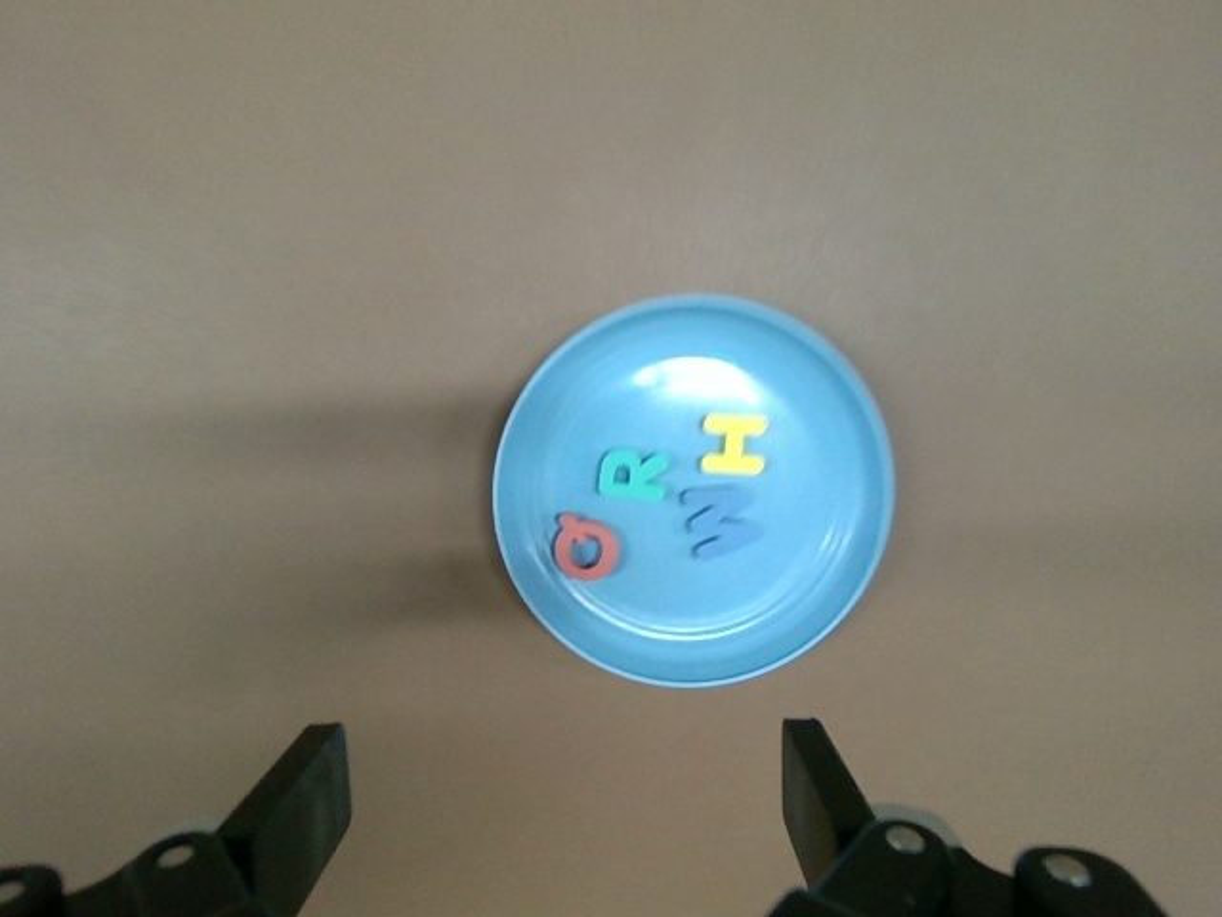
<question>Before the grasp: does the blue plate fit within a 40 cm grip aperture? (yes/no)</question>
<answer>Yes.</answer>
